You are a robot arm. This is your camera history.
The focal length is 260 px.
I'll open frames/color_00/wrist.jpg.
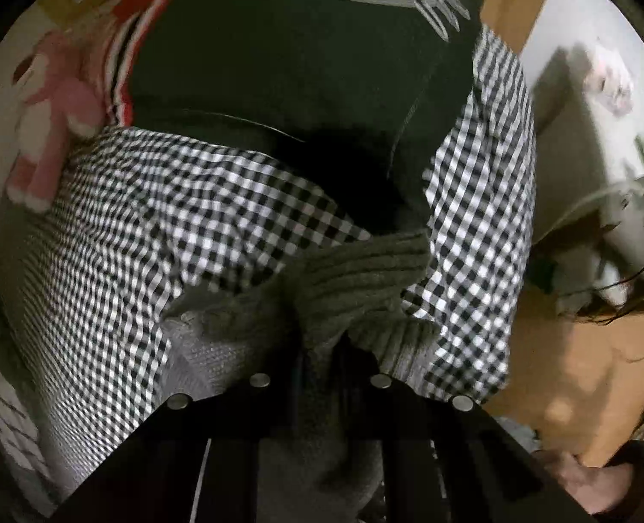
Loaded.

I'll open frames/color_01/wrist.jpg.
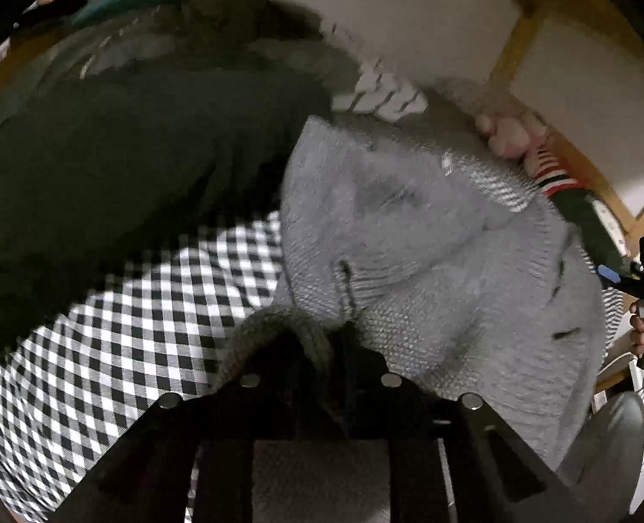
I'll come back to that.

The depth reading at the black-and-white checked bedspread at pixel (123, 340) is 5 inches.
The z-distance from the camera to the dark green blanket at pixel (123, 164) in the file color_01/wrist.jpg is 4 inches.
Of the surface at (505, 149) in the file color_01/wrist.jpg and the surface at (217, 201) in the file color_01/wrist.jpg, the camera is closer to the surface at (217, 201) in the file color_01/wrist.jpg.
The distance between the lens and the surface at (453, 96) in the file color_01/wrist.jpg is 38 inches.
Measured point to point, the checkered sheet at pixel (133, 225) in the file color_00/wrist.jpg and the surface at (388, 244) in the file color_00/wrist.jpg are 8 inches apart.
